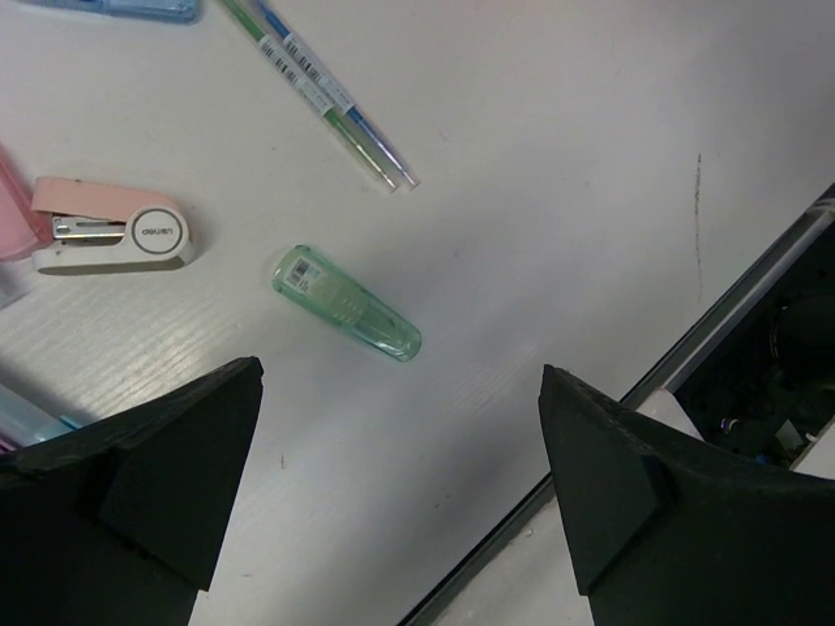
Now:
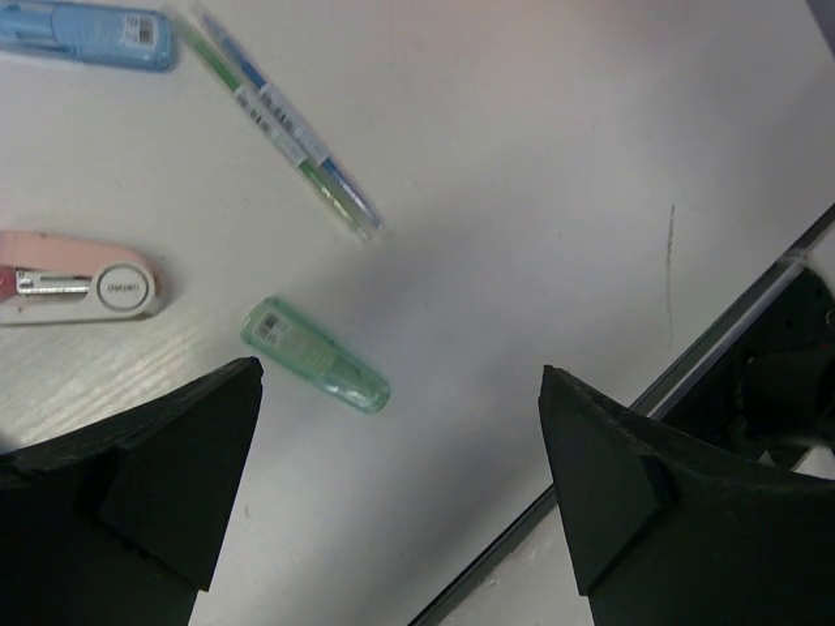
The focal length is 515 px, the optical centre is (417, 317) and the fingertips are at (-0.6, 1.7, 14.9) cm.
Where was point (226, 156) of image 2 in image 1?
[253, 105]
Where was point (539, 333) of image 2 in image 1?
[570, 281]
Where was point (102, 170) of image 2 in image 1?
[132, 120]
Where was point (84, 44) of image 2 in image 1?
out of view
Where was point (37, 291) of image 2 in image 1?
[73, 236]
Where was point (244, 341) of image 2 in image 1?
[276, 289]
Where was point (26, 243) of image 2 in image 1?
[62, 189]
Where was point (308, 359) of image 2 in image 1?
[339, 307]
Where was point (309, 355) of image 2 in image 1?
[341, 303]
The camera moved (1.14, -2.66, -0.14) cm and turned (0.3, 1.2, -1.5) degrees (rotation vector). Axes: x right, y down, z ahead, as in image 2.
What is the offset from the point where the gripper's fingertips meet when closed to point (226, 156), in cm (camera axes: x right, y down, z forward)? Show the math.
In image 1: (253, 105)
Lens distortion: small
Corrected for the turn = (253, 105) rotated by (-0.3, -1.2, 1.5) degrees = (247, 102)
Disparity in y = 102 − 156 = -54 px
Pixels from centre = 102 − 317 = -215 px
Depth = (focal length × move down − pixels from centre × move ahead) ÷ disparity = (515 × (-2.66) − (-215) × (-0.14)) ÷ (-54) = (-1369.9 − 30.1) ÷ (-54) = -1400 ÷ (-54) = 25.9 cm
Right of the camera = (x − centre x) × depth ÷ focal length = (226 − 417) × 25.9 ÷ 515 = -9.6 cm
Down from the camera = (y − centre y) × depth ÷ focal length = (156 − 317) × 25.9 ÷ 515 = -8.1 cm
Offset = (right, down, depth) − fingertips = (-9.6, -8.1, 25.9) − (-0.6, 1.7, 14.9) = (-9.0, -9.8, 11.0) cm
Would closing now pinch that exact spot? no
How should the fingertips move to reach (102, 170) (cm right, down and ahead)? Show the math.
In image 1: (132, 120)
Lens distortion: small
Corrected for the turn = (132, 120) rotated by (-0.3, -1.2, 1.5) degrees = (124, 113)
Disparity in y = 113 − 170 = -57 px
Pixels from centre = 113 − 317 = -204 px
Depth = (focal length × move down − pixels from centre × move ahead) ÷ disparity = (515 × (-2.66) − (-204) × (-0.14)) ÷ (-57) = (-1369.9 − 28.56) ÷ (-57) = -1398.46 ÷ (-57) = 24.5 cm
Right of the camera ≈ -15.2 cm
Down from the camera ≈ -7.2 cm
Offset = (right, down, depth) − fingertips = (-15.2, -7.2, 24.5) − (-0.6, 1.7, 14.9) = (-14.6, -8.9, 9.6) cm
Would closing now pinch that exact spot? no
